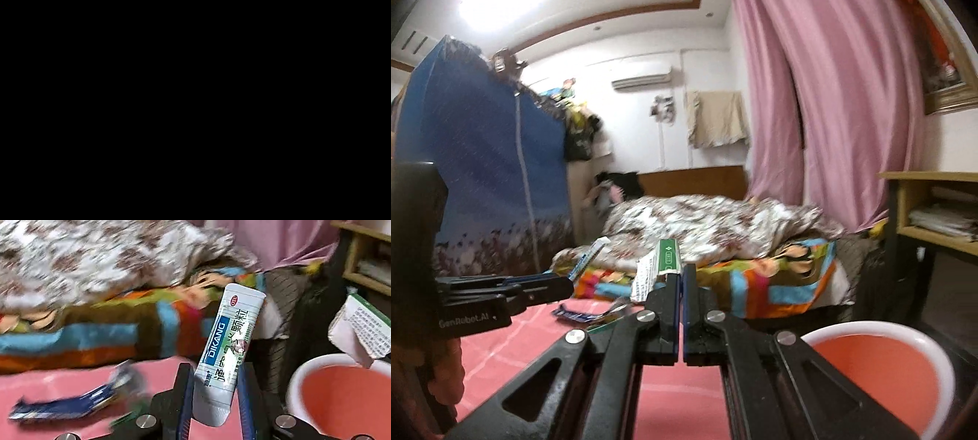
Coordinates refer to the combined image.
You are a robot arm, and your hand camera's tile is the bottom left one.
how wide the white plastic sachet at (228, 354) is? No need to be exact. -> 2 centimeters
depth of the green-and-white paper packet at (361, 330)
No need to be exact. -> 14 centimeters
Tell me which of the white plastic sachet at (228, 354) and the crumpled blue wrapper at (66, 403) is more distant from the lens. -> The crumpled blue wrapper
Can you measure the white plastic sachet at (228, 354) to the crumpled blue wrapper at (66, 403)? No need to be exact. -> 20 centimeters
